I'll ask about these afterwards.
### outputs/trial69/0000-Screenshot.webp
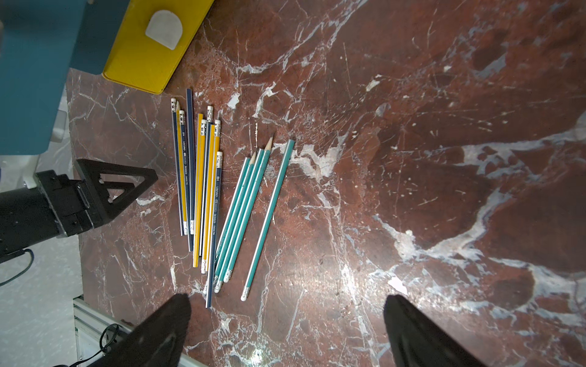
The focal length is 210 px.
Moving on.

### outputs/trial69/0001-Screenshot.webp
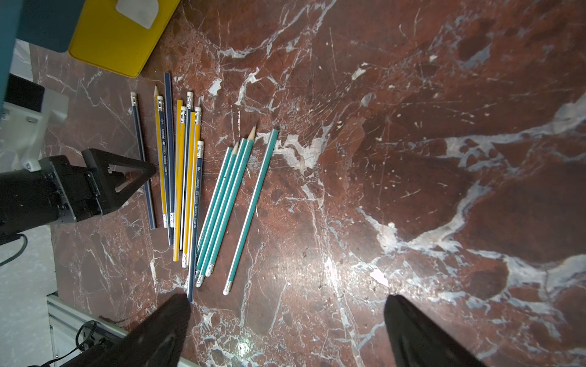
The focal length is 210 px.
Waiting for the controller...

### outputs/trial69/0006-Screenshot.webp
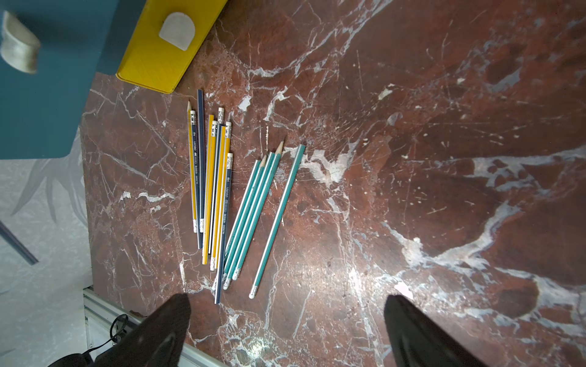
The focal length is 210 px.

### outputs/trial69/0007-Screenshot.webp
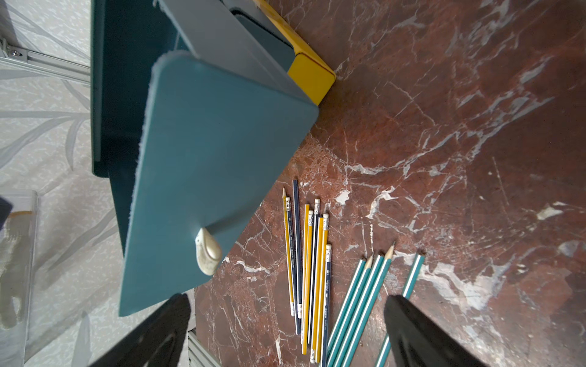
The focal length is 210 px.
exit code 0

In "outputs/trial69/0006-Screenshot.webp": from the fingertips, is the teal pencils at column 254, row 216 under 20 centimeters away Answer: yes
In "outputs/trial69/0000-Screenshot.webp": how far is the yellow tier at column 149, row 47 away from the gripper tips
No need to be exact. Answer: The fingertips are 31 centimeters from the yellow tier at column 149, row 47.
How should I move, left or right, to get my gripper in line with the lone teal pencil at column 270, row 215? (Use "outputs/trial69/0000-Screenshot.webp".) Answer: Left, I think.
